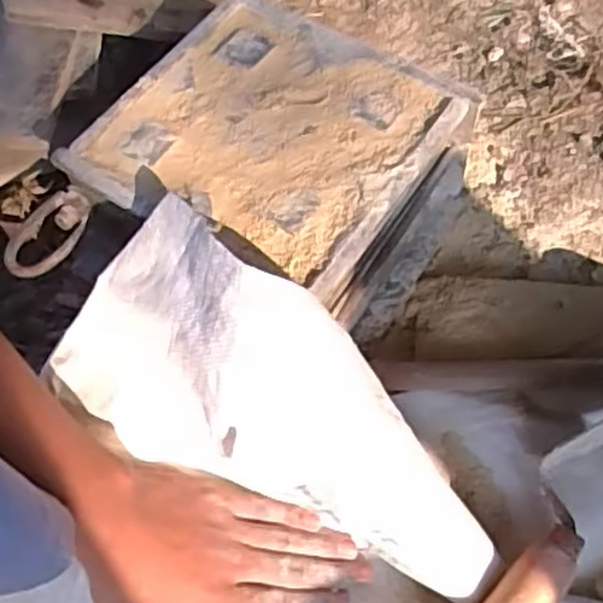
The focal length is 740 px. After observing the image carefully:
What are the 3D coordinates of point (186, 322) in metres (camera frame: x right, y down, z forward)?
(-0.073, 0.012, 0.463)

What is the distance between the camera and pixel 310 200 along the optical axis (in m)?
0.51

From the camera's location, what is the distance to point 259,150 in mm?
532

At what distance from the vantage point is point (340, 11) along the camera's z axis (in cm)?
79.8

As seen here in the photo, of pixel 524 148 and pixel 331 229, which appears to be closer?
pixel 331 229

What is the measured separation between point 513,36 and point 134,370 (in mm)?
545

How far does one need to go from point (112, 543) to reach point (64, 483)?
4.7 centimetres

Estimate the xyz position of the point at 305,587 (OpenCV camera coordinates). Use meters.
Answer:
(0.001, 0.185, 0.507)

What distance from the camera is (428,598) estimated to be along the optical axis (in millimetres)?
517

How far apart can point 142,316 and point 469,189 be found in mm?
329

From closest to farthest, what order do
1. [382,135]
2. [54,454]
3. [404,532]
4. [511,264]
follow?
[54,454] < [404,532] < [382,135] < [511,264]

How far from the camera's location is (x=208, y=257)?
434 millimetres

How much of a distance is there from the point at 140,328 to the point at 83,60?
1.133ft

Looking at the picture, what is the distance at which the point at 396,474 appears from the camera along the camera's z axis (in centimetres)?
46.7

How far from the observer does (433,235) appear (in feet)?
2.08

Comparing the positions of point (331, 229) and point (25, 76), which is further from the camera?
point (25, 76)

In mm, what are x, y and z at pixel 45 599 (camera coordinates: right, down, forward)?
(-157, 180, 461)

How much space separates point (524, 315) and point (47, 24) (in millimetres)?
502

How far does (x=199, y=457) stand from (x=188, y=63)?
0.31 metres

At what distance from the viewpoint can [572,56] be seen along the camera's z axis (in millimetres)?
743

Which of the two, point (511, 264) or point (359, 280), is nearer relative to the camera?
point (359, 280)

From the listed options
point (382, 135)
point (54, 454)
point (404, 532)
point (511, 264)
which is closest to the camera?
point (54, 454)

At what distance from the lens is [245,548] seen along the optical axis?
0.50 m
